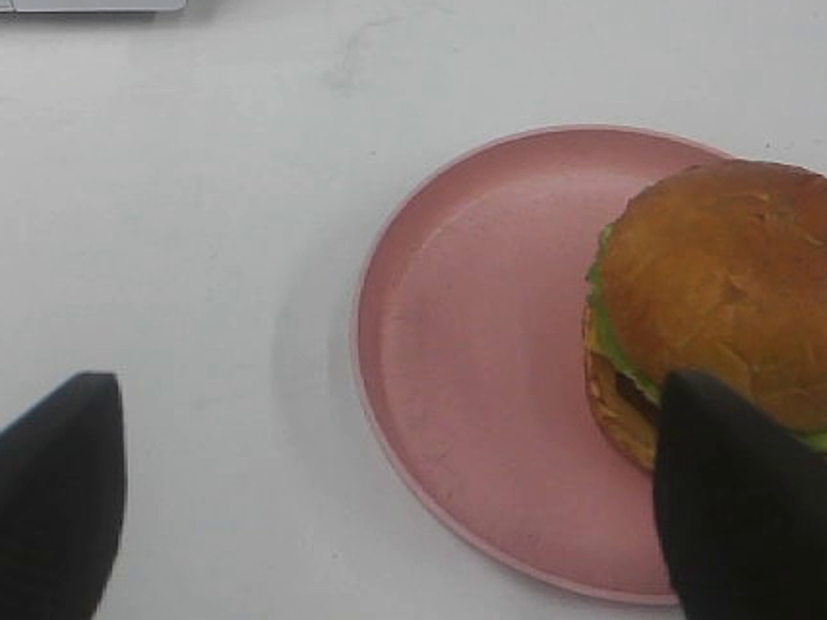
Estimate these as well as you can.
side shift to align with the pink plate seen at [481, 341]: 1.7 inches to the right.
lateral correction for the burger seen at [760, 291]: Right.
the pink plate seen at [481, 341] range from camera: 15.7 inches.
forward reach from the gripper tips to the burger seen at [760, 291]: 6.0 inches.
